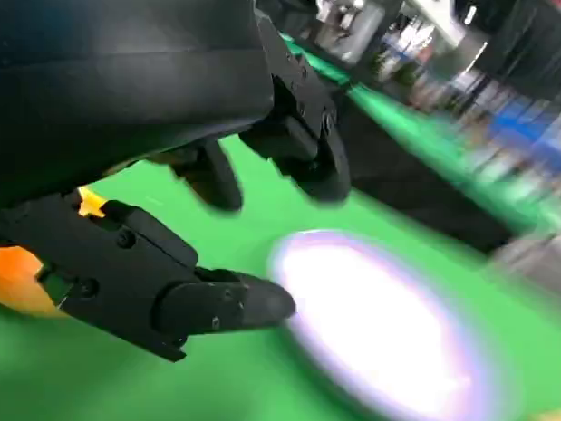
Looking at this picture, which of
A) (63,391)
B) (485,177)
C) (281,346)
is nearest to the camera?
(63,391)

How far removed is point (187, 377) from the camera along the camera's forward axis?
187mm

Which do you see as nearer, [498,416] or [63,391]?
[63,391]

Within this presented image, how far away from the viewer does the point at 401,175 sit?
956 millimetres

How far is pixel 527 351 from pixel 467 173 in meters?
0.617

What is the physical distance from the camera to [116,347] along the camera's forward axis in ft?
0.599

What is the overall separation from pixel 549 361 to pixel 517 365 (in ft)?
0.245

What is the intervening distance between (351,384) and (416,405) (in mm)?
60

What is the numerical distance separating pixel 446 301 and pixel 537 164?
2.706 feet

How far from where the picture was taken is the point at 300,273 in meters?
0.298

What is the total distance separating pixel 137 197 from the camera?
0.958 ft

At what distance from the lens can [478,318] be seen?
1.301ft

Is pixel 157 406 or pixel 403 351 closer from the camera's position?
pixel 157 406

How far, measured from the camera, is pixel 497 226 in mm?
917

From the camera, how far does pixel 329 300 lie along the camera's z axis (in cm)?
28.8

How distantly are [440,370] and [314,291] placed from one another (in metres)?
0.116

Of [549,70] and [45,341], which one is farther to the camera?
[549,70]

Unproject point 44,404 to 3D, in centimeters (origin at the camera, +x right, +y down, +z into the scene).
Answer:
(-9.9, 8.2, 14.8)

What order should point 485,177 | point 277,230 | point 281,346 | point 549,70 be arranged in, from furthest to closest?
point 549,70 → point 485,177 → point 277,230 → point 281,346

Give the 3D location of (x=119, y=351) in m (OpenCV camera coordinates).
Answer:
(-0.083, 0.073, 0.182)

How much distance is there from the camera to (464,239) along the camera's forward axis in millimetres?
947

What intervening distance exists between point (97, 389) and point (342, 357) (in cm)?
15.0

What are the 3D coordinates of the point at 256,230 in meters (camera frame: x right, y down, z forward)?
(-0.022, 0.019, 0.335)
